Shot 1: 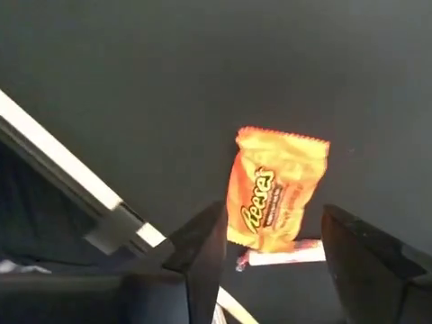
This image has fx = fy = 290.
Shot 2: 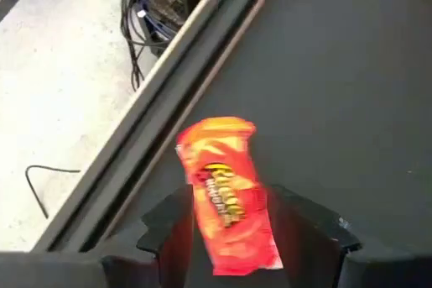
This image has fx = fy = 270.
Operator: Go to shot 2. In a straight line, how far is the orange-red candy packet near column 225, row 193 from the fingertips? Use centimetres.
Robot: 1.0 centimeters
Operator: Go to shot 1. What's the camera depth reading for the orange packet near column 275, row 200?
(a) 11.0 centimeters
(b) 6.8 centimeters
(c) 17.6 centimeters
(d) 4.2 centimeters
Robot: c
